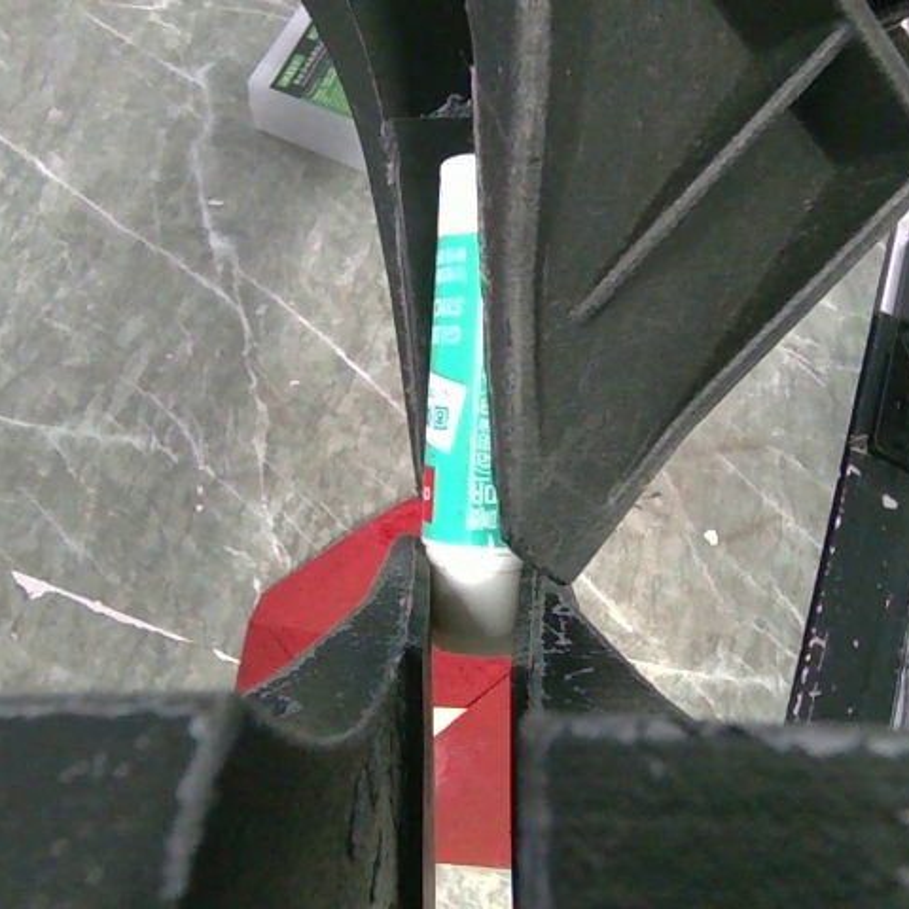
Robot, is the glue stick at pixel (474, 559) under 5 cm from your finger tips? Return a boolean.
true
